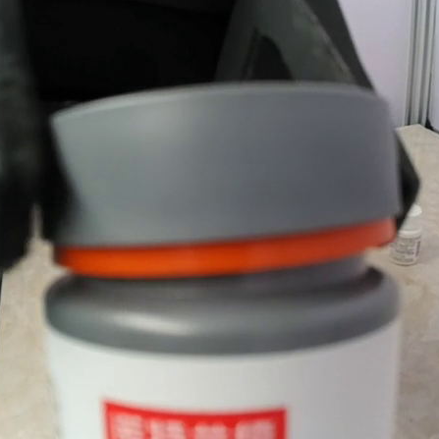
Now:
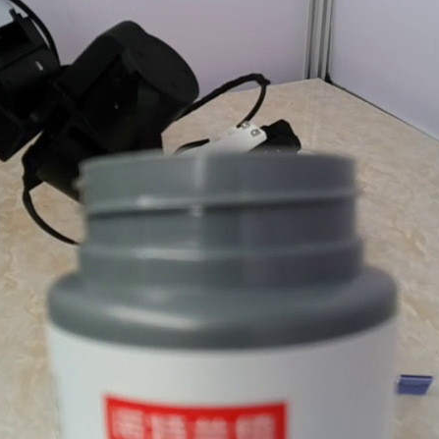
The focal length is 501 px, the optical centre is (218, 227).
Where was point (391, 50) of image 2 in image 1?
out of view
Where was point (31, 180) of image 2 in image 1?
moved
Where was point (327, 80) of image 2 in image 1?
[427, 126]
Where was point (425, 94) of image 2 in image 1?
out of view
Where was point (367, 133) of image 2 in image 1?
out of view
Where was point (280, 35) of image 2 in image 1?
[380, 81]
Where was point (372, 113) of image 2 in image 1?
out of view
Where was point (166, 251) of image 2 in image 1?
moved
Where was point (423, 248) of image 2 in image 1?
out of view
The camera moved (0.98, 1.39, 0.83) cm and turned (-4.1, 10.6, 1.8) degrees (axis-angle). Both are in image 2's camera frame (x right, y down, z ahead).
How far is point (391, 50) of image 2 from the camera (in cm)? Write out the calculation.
Same point in image 1: out of view, so can't triangulate
Depth ≈ 76.6 cm
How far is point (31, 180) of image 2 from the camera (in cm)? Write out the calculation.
Same point in image 1: it moved, so can't triangulate
Depth ≈ 34.1 cm
